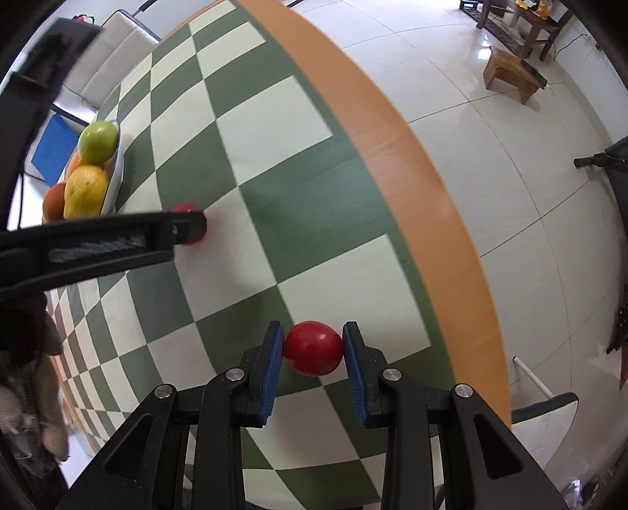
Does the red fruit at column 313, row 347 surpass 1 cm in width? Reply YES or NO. YES
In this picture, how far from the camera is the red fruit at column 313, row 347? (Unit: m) about 0.111 m
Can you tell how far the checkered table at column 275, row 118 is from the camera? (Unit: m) about 0.156 m
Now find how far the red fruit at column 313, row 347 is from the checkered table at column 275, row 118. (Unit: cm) about 15.9 cm
